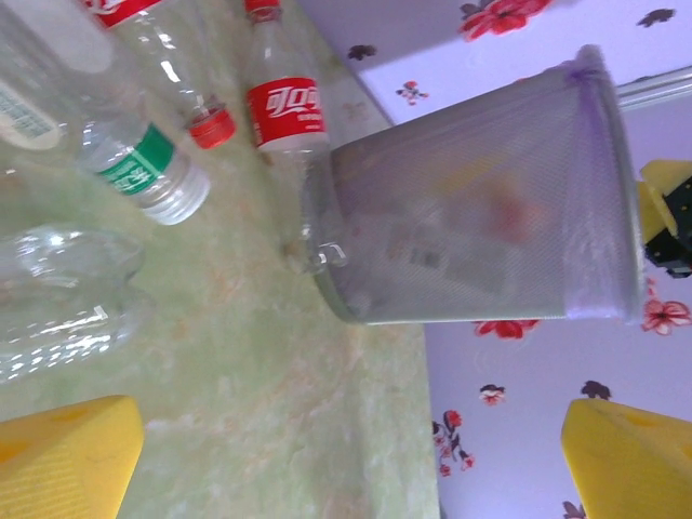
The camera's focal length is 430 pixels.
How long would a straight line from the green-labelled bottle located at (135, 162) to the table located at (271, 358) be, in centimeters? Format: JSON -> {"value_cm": 20.0}
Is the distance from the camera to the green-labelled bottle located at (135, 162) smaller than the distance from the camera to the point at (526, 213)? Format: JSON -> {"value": true}
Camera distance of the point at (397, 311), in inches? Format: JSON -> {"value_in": 17.1}
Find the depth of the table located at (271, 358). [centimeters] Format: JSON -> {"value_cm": 35.4}
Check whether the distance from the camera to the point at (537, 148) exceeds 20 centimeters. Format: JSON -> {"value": true}
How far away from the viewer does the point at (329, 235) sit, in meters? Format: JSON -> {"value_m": 0.385}
